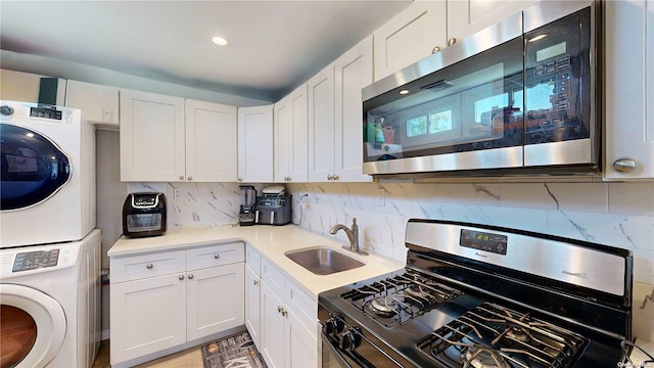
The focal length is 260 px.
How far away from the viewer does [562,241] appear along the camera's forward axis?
2.70 ft

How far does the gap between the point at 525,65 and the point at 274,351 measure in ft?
6.00

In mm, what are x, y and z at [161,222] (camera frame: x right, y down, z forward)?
(-1429, 332, 2211)

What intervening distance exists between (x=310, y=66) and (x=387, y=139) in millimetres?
1405

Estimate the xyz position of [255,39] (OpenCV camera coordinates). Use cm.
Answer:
(-49, -100, 177)

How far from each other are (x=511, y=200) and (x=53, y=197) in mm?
2473

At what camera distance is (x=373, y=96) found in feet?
3.94

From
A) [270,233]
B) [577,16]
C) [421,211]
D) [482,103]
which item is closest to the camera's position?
[577,16]

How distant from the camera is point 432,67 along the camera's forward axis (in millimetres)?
921

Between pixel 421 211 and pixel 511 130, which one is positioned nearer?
pixel 511 130

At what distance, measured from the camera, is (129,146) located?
211cm

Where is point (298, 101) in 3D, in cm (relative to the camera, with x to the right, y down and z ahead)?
(-22, -65, 203)

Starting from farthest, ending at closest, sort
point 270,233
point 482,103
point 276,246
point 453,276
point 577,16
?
point 270,233 > point 276,246 > point 453,276 > point 482,103 > point 577,16

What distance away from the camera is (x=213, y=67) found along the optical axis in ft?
7.30

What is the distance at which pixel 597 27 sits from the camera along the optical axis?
61cm

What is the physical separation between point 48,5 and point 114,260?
1.57 metres

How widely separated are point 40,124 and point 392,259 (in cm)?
227

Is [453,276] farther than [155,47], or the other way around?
[155,47]

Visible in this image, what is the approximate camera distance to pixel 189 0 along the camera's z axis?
1396mm

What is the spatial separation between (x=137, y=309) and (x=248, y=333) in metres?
0.90

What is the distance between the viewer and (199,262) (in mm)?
2051

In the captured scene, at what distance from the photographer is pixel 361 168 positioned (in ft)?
4.50

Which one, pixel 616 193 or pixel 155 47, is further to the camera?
pixel 155 47
